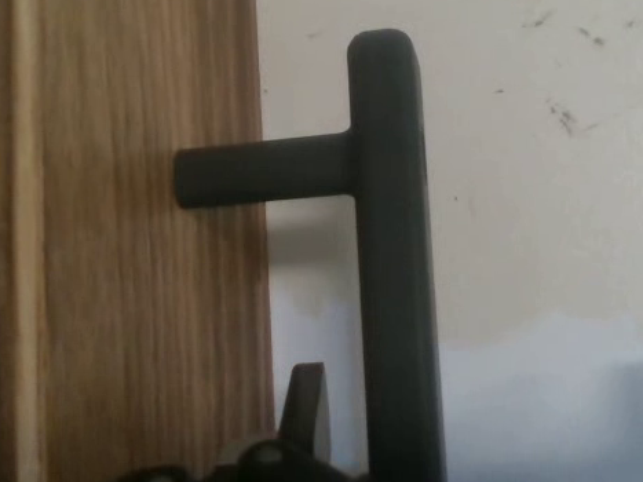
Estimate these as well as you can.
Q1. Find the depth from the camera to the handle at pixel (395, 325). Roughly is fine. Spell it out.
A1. one hundred sixty-four millimetres

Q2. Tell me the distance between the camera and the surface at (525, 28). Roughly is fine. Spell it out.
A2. two hundred thirty-seven millimetres

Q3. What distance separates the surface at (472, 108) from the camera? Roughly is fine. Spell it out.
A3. two hundred thirty-eight millimetres

